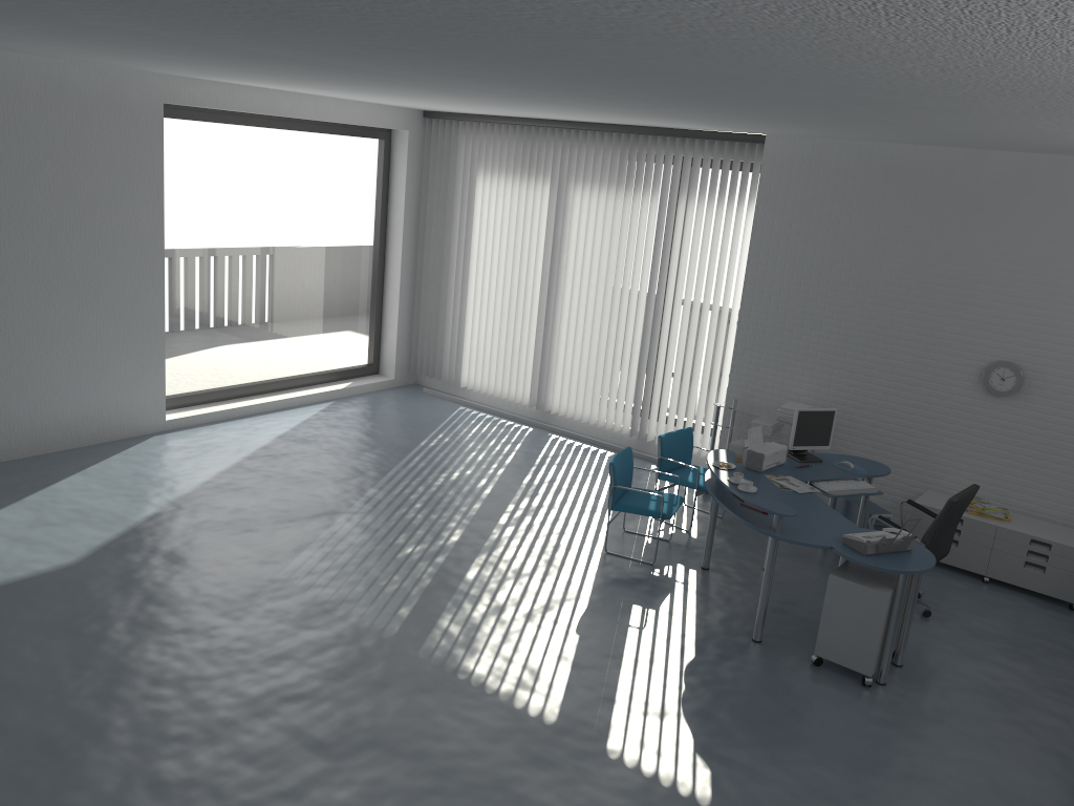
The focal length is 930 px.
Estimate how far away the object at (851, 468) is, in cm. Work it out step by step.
Endpoints: (832, 462), (866, 473)
True size ≈ 27.1 cm
Size in the image = √((866 − 832)² + (473 − 462)²) = 36 px
Depth = focal length × true size ÷ size in the image = 930 × 27.1 ÷ 36 = 700.1 cm
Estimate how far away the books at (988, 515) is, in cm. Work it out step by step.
Endpoints: (968, 510), (1010, 517)
True size ≈ 33.2 cm
Size in the image = √((1010 − 968)² + (517 − 510)²) = 43 px
Depth = focal length × true size ÷ size in the image = 930 × 33.2 ÷ 43 = 718.0 cm
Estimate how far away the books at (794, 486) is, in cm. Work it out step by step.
Endpoints: (766, 476), (816, 492)
True size ≈ 37.4 cm
Size in the image = √((816 − 766)² + (492 − 476)²) = 52 px
Depth = focal length × true size ÷ size in the image = 930 × 37.4 ÷ 52 = 668.9 cm
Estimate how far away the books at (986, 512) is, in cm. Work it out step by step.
Endpoints: (968, 508), (1009, 516)
True size ≈ 33.2 cm
Size in the image = √((1009 − 968)² + (516 − 508)²) = 42 px
Depth = focal length × true size ÷ size in the image = 930 × 33.2 ÷ 42 = 735.1 cm
